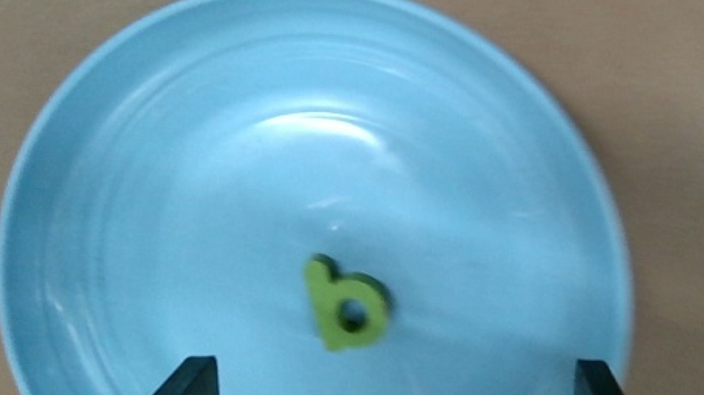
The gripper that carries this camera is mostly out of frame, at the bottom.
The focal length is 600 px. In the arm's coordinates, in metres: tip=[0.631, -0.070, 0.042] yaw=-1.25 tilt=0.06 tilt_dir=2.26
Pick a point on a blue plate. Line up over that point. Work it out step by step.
Blue plate: pixel (445, 143)
Spot straight below the gripper: (410, 338)
Error right in the image ≈ 0.012 m
Error up in the image ≈ 0.065 m
Image right, in the arm's axes = (cos(yaw), sin(yaw)) = (cos(-1.25), sin(-1.25)) = (0.315, -0.949)
Image up, in the arm's axes = (-sin(yaw), cos(yaw)) = (0.949, 0.315)
Move = error right · image right + error up · image up = 0.012 · (0.315, -0.949) + 0.065 · (0.949, 0.315) = (0.065, 0.009) m
New position = tip + move = (0.631, -0.070) + (0.065, 0.009) = (0.696, -0.061) m
Distance to move = √(0.065² + 0.009²) = 0.066 m
Lined up before the move (within 0.02 m)? 0.066 ≥ 0.02, so no
